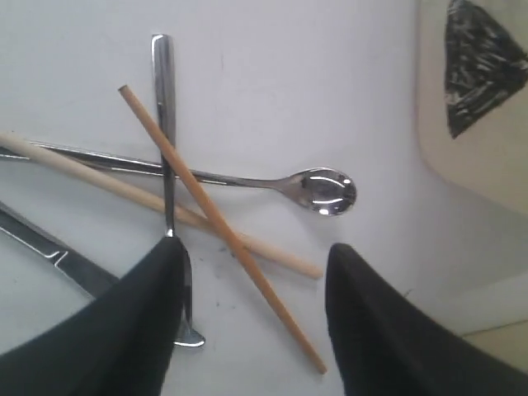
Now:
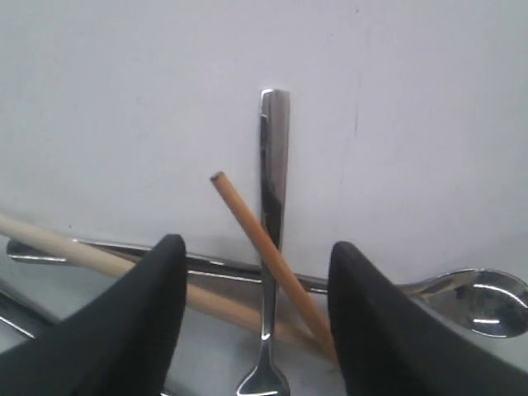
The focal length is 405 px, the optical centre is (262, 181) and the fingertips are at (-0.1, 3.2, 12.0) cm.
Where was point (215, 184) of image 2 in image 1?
[121, 93]
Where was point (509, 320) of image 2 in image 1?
[335, 200]
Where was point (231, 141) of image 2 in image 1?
[132, 71]
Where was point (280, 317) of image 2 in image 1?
[179, 202]
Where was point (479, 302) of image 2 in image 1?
[316, 189]
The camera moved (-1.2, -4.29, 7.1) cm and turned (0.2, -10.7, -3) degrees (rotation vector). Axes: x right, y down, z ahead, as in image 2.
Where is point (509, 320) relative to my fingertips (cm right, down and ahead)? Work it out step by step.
In image 1: (335, 200)
Lens distortion: small
Without the rotation = (335, 200) rotated by (-0.2, 10.7, 3) degrees = (416, 209)
Parallax in y = 209 - 320 = -111 px
Pixels from centre = 209 - 181 = 28 px
Depth = (focal length * move down - pixels from centre * move ahead) / parallax = (405 * (-4.29) - 28 * 7.1) / (-111) = (-1737.45 - 198.8) / (-111) = -1936.25 / (-111) = 17.4 cm
Right of the camera: about 10.4 cm
Down from the camera: about 5.9 cm
From the fingertips = (right, down, depth) - fingertips = (10.4, 5.9, 17.4) - (-0.1, 3.2, 12.0) = (10.5, 2.7, 5.4) cm
Between the fingers? no
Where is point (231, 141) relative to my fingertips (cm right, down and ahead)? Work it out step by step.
In image 1: (132, 71)
Lens distortion: small
Without the rotation = (132, 71) rotated by (-0.2, 10.7, 3) degrees = (217, 72)
Parallax in y = 72 - 141 = -69 px
Pixels from centre = 72 - 181 = -109 px
Depth = (focal length * move down - pixels from centre * move ahead) / parallax = (405 * (-4.29) - (-109) * 7.1) / (-69) = (-1737.45 - (-773.9)) / (-69) = -963.55 / (-69) = 14.0 cm
Right of the camera = (x - centre x) * depth / focal length = (231 - 262) * 14.0 / 405 = -1.1 cm
Down from the camera = (y - centre y) * depth / focal length = (141 - 181) * 14.0 / 405 = -1.4 cm
From the fingertips = (right, down, depth) - fingertips = (-1.1, -1.4, 14.0) - (-0.1, 3.2, 12.0) = (-1.0, -4.6, 2.0) cm
Between the fingers? no
